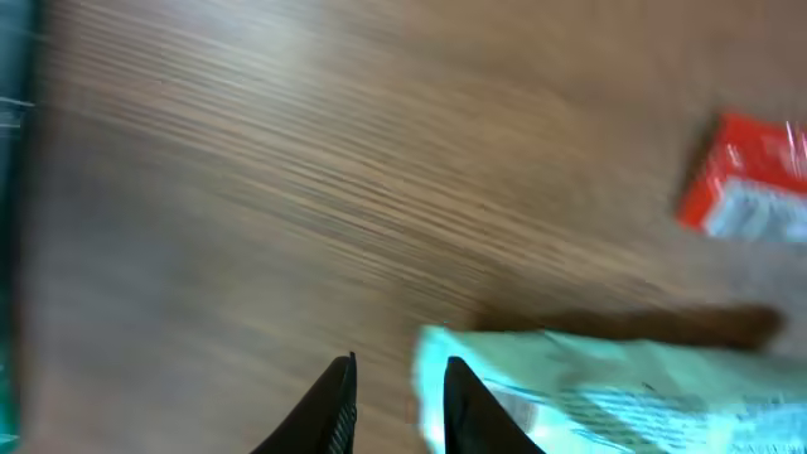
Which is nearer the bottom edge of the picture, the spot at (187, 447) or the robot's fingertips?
The spot at (187, 447) is closer to the bottom edge than the robot's fingertips.
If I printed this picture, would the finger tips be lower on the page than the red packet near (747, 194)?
Yes.
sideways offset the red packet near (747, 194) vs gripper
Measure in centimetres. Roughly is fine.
The lateral move that lines the hand up with the red packet near (747, 194) is 11 centimetres right.
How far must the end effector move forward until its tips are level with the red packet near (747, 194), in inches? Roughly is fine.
The approach depth from the fingertips to the red packet near (747, 194) is about 2 inches.
